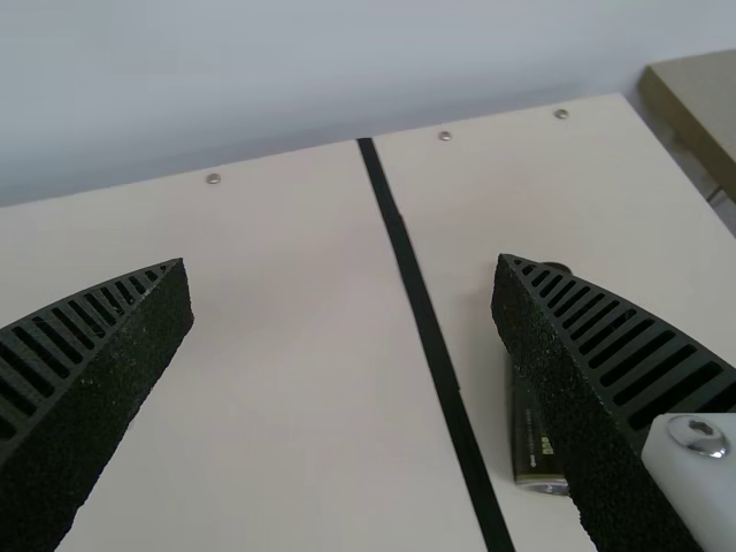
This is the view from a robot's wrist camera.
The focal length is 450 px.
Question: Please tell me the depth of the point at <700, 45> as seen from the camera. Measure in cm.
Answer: 58.6 centimeters

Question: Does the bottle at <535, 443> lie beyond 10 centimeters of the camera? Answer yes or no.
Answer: yes

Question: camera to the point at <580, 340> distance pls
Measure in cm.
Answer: 8.2 centimeters

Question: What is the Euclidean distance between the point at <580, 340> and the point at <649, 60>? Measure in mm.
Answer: 671 millimeters

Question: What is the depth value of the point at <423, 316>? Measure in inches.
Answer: 15.6 inches

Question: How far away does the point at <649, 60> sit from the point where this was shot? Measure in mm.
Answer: 587 millimeters

